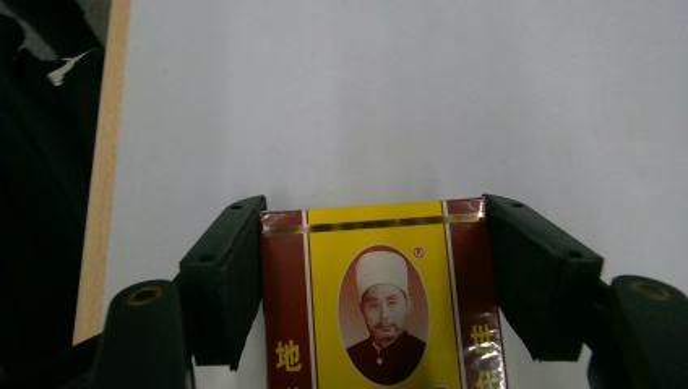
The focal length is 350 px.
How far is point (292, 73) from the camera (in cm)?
12.5
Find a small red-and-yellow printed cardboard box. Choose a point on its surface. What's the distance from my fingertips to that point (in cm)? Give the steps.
Where the fingertips would meet: pixel (371, 214), depth ~ 11.2 cm
Small red-and-yellow printed cardboard box: pixel (380, 312), depth ~ 7.6 cm
Forward = object depth - fingertip depth = 7.6 - 11.2 = -3.6 cm
Right of the fingertips ~ -0.1 cm
Down from the fingertips ~ 1.9 cm
Distance = sqrt(forward**2 + right**2 + down**2) = sqrt((-3.6)**2 + (-0.1)**2 + 1.9**2) = 4.1 cm
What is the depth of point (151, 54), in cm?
12.2
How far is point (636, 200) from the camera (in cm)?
12.6
